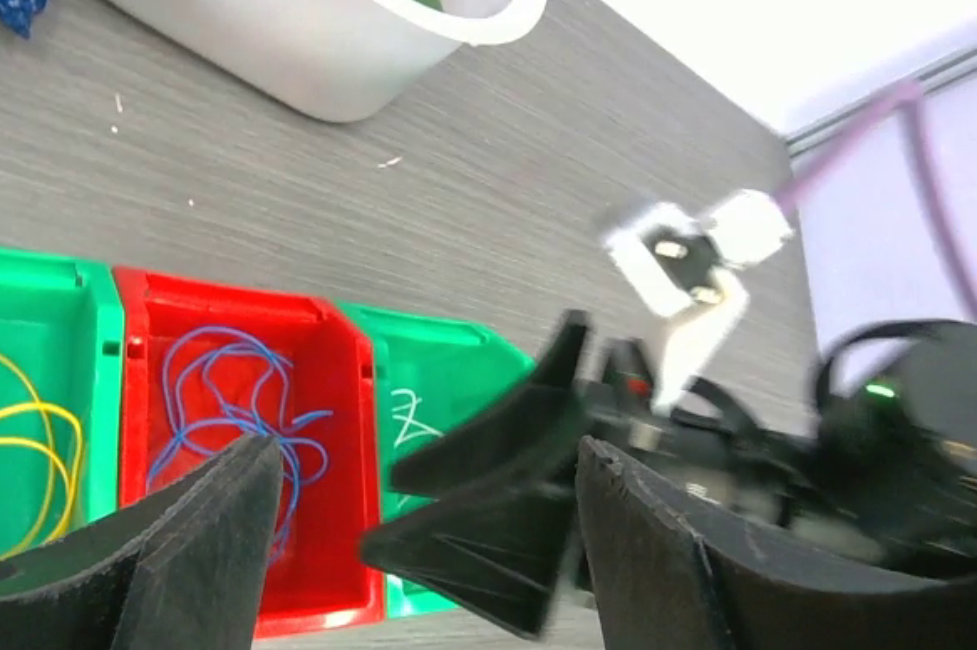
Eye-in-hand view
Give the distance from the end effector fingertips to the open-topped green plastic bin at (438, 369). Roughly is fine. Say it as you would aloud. three hundred sixteen millimetres
